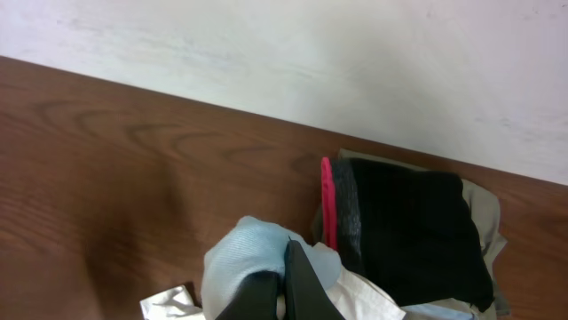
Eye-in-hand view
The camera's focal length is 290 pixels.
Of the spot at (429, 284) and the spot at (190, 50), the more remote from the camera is the spot at (190, 50).
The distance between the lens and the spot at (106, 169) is 0.54 meters.
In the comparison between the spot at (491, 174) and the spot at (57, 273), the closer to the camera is the spot at (57, 273).
